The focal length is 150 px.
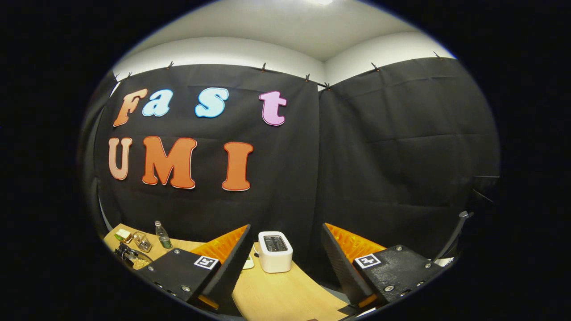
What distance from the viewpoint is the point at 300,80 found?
0.828 m

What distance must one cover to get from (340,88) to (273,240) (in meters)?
1.035

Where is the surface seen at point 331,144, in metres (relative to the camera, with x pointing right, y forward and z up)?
(0.268, 0.805, 0.129)

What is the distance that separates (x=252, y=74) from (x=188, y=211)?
95.1 centimetres

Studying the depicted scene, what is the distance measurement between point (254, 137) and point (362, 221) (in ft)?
2.410

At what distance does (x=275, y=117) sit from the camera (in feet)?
2.457

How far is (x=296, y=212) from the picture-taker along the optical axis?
0.812 m

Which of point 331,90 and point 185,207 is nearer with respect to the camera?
point 185,207

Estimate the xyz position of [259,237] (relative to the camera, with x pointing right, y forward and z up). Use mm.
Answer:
(-108, 504, -343)

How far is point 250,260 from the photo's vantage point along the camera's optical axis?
0.499 m

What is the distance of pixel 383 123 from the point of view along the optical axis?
0.535 metres

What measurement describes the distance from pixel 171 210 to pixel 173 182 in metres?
0.180

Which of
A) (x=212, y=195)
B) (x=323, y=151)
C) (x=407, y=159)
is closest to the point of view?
(x=407, y=159)

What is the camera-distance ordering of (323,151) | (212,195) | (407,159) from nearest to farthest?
(407,159) < (212,195) < (323,151)

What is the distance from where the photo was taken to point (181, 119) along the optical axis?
21.52 inches

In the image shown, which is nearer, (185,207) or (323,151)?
(185,207)

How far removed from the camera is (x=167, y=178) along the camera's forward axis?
0.524 metres

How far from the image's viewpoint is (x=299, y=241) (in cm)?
81.9

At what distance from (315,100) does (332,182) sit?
61.2 cm

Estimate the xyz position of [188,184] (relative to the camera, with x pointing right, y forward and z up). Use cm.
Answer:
(-48.3, 57.3, -11.4)

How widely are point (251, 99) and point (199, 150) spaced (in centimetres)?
41.2

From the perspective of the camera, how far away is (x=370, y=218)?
549 millimetres
